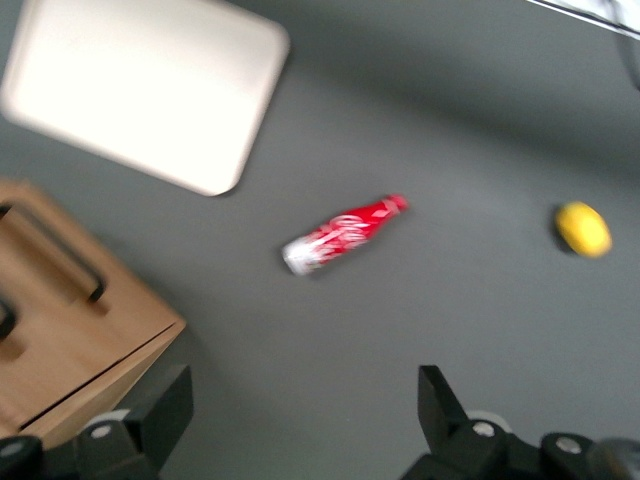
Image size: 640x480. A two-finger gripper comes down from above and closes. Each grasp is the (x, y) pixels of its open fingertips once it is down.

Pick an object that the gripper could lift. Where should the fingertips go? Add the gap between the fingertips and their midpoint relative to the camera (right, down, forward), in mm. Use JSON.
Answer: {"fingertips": [[551, 243], [606, 221]], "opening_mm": 89, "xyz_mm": [392, -12, 588]}

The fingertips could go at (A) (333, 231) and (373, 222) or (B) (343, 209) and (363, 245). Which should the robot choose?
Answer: B

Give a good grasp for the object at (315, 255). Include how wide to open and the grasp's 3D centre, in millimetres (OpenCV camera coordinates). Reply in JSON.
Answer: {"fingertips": [[335, 209], [358, 251]], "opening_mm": 72, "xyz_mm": [35, -15, 594]}

